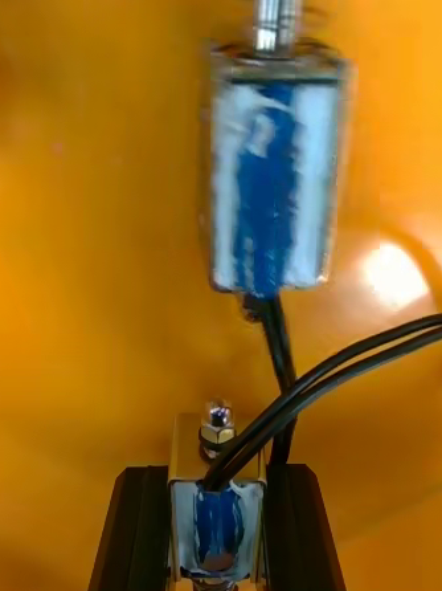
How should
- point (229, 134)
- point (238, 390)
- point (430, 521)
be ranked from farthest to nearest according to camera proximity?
point (430, 521) > point (238, 390) > point (229, 134)

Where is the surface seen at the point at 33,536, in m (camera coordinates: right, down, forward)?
(-0.044, 0.055, 0.127)

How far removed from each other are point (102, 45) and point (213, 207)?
0.083 feet

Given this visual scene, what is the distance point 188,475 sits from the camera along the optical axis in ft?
0.307

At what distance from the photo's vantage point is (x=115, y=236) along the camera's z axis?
8.1 cm

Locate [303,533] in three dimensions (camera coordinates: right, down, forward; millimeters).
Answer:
(13, 37, 86)

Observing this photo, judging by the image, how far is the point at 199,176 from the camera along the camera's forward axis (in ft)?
0.250

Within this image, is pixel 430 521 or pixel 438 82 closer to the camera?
pixel 438 82

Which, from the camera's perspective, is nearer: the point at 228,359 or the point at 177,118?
the point at 177,118

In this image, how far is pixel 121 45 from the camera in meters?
0.064

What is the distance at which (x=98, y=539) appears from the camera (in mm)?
131

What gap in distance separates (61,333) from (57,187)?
1.10 inches

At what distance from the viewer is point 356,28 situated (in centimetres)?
6.6

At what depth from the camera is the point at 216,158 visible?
6.1 cm

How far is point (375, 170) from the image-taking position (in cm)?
7.9

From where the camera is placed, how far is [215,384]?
0.340ft

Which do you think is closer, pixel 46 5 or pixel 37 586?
pixel 46 5

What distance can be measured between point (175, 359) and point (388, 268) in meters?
0.042

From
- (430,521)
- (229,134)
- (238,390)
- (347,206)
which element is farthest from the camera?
(430,521)

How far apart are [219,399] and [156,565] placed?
0.031m

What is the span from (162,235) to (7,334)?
3.3 centimetres

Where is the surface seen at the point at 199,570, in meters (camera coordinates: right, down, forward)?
(-0.004, 0.048, 0.097)

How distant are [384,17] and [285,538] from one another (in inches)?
3.08
